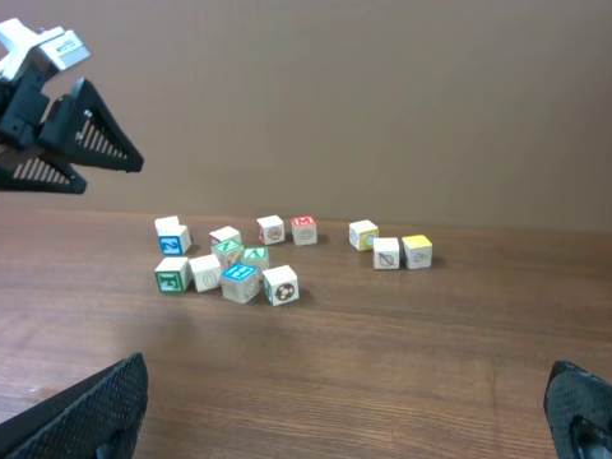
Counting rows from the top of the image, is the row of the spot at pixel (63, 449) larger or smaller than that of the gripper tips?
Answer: Larger
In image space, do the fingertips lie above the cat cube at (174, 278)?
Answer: No
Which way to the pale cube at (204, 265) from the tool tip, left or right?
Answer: Left
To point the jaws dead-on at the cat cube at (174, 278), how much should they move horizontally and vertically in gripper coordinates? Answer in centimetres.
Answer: 20 centimetres left, then 17 centimetres down
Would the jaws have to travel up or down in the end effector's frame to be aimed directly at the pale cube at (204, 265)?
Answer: Down
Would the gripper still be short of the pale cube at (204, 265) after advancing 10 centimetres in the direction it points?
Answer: Yes
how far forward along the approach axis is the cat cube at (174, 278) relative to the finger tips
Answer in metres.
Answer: 0.33 metres
